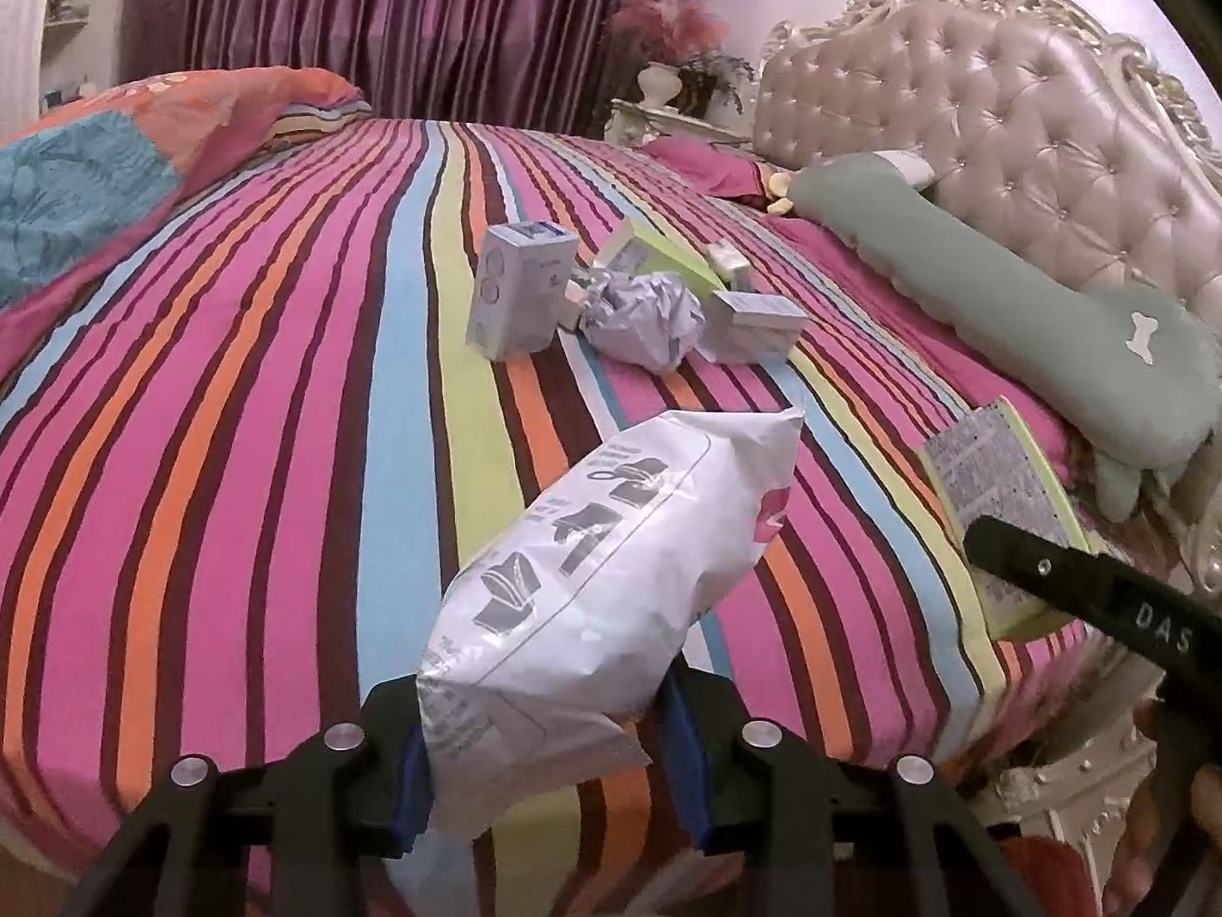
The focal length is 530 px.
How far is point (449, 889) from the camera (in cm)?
15.2
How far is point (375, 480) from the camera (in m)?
0.217
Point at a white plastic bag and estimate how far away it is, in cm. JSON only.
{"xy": [612, 590], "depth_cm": 8.4}
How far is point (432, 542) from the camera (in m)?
0.201
